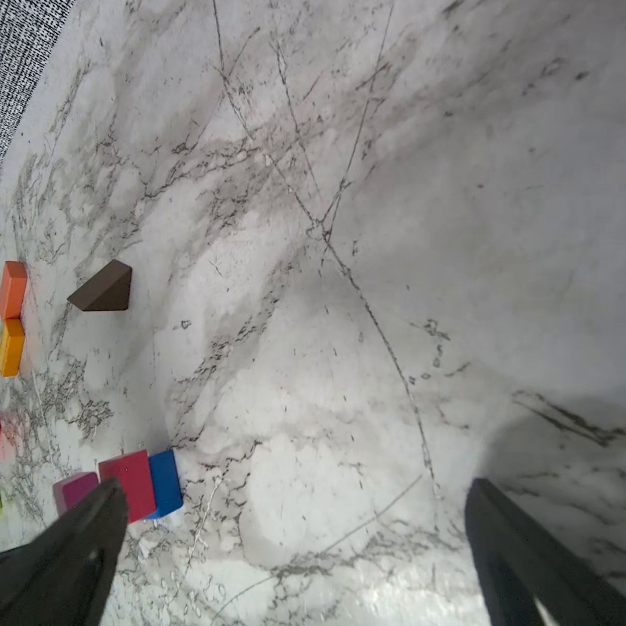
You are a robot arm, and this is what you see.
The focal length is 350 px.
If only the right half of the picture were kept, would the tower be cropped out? Yes.
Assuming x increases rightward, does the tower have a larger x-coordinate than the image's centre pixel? No.
